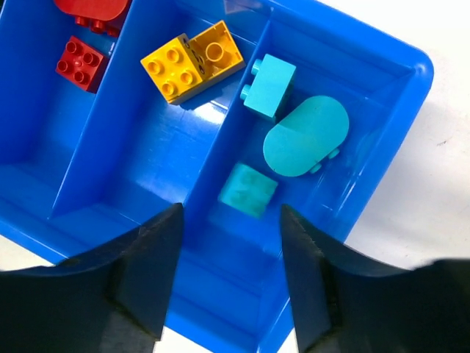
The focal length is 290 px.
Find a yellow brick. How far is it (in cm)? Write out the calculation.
Position in the image: (175, 66)
Opposite edges: (155, 83), (197, 54)
Size in the image = sqrt((197 - 155)**2 + (83 - 54)**2) = 51 px
Actual size ~ 3.6 cm
Distance from the camera = focal length * actual size / size in the image = 290 * 3.6 / 51 = 20.5 cm
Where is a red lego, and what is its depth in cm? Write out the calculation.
Position in the image: (82, 65)
Opposite edges: (72, 81), (93, 48)
Size in the image = sqrt((93 - 72)**2 + (81 - 48)**2) = 39 px
Actual size ~ 3.0 cm
Distance from the camera = focal length * actual size / size in the image = 290 * 3.0 / 39 = 22.3 cm
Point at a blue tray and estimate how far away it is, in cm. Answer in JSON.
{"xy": [93, 163], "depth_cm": 21.6}
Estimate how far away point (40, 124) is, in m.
0.253
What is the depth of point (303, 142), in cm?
19.5
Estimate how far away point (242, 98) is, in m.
0.173
